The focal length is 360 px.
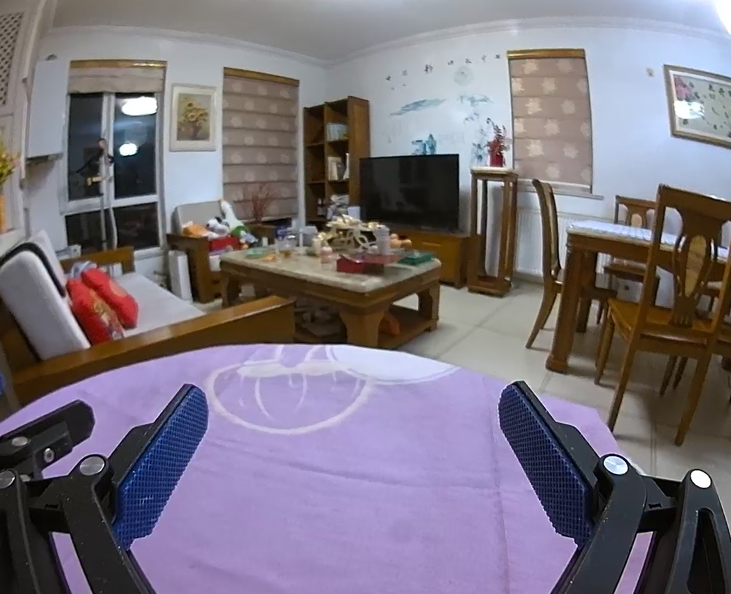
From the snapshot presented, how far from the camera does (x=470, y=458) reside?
0.786 feet

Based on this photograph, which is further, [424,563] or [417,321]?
[417,321]

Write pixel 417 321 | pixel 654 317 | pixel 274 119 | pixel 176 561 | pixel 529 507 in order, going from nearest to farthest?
pixel 176 561 → pixel 529 507 → pixel 654 317 → pixel 417 321 → pixel 274 119

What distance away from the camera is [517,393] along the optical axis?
0.331 feet

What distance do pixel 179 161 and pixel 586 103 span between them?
412.3cm

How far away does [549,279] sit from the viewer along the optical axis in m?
1.912

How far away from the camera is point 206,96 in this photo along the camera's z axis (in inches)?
129.26

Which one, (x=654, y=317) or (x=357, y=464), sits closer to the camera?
(x=357, y=464)

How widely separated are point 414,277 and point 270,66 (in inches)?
140.26

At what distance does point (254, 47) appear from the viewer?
3511 millimetres

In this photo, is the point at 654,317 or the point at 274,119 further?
the point at 274,119

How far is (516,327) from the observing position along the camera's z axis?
2403 millimetres

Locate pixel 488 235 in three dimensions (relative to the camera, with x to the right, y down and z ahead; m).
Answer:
(1.202, -0.598, 3.373)

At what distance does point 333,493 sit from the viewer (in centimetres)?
21.2

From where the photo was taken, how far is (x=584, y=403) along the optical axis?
1.464 m

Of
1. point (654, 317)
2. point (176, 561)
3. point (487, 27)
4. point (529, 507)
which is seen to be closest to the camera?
point (176, 561)

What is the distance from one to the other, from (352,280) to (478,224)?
2059 millimetres

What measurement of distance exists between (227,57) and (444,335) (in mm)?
3819

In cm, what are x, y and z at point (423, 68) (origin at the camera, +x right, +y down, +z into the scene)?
(69.6, -260.3, 353.1)

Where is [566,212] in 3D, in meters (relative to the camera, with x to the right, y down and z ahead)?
(1.925, -0.794, 3.014)

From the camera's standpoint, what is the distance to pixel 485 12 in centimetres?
265.4

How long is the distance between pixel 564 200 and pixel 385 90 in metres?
2.466

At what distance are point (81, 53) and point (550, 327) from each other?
191.55 inches
